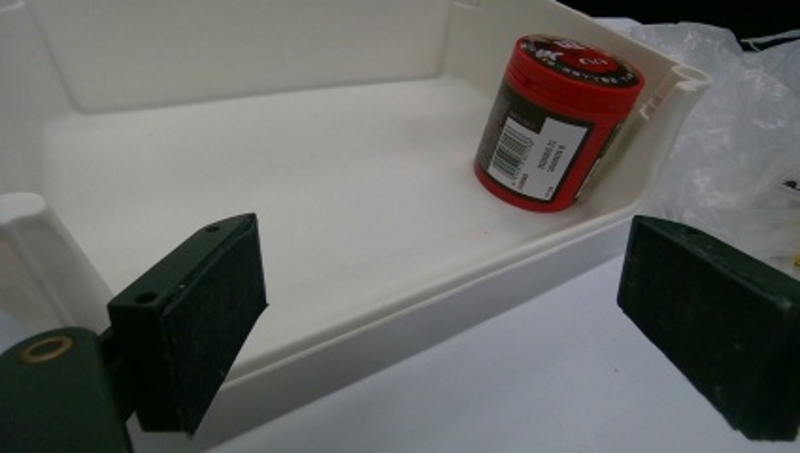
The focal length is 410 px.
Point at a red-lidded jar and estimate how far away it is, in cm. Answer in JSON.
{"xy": [570, 87], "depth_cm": 18.1}
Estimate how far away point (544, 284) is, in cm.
18.6
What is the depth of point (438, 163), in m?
0.246
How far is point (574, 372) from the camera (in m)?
0.162
